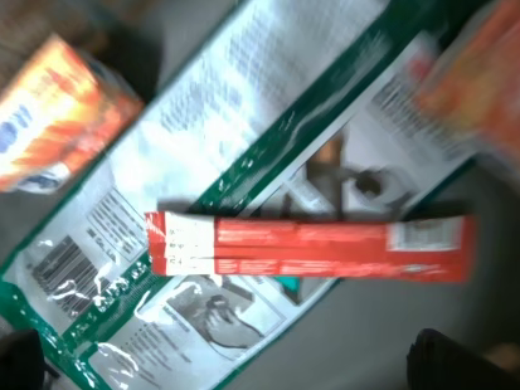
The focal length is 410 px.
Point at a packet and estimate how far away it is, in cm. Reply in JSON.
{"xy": [66, 106], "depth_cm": 16.9}
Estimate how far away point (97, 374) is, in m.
0.236
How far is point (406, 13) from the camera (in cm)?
19.1
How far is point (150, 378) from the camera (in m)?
0.231
